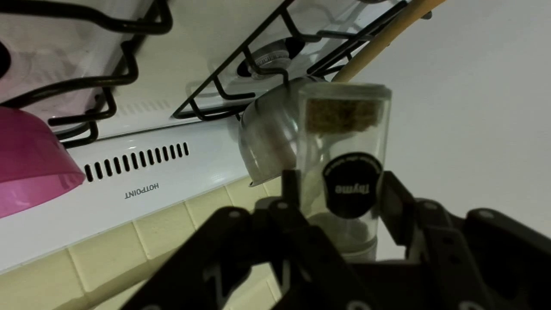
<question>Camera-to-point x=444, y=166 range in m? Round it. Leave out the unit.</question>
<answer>0.51</answer>
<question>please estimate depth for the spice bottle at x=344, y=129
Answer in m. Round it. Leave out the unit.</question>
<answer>0.14</answer>
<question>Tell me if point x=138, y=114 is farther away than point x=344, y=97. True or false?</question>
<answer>True</answer>
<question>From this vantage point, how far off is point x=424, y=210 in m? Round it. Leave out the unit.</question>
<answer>0.12</answer>
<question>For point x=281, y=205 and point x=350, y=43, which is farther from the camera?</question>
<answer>point x=350, y=43</answer>
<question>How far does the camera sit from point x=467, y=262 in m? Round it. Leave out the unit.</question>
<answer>0.09</answer>
